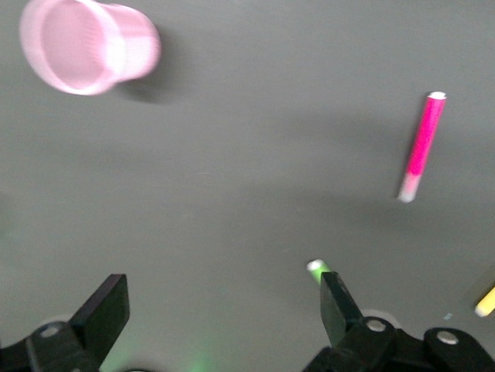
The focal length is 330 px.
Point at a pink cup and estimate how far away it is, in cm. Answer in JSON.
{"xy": [84, 45], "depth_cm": 38.1}
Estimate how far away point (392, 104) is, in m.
0.38
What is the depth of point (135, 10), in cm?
37.4
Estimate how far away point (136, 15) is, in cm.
36.0
